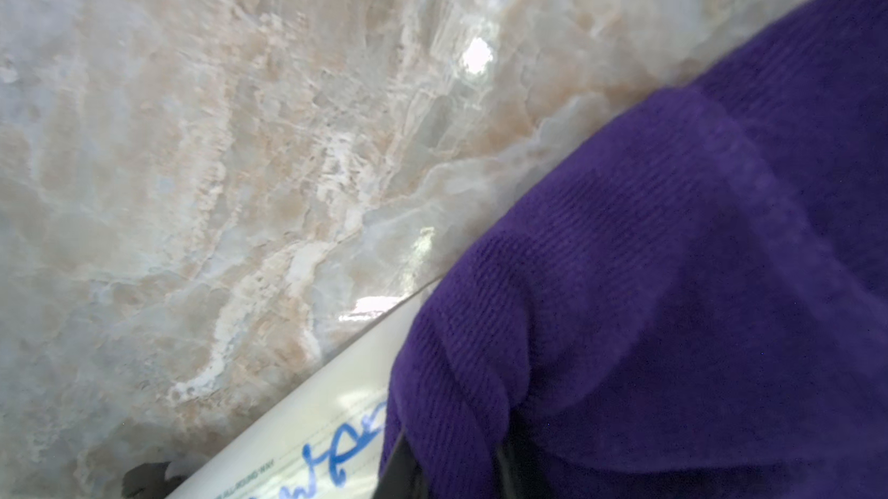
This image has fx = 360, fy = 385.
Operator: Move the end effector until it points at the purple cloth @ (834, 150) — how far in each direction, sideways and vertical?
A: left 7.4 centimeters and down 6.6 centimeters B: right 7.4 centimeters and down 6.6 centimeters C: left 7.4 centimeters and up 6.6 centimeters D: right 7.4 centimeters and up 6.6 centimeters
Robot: D: right 7.4 centimeters and up 6.6 centimeters
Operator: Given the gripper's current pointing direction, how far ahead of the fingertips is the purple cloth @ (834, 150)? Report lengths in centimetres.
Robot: 1.0 centimeters
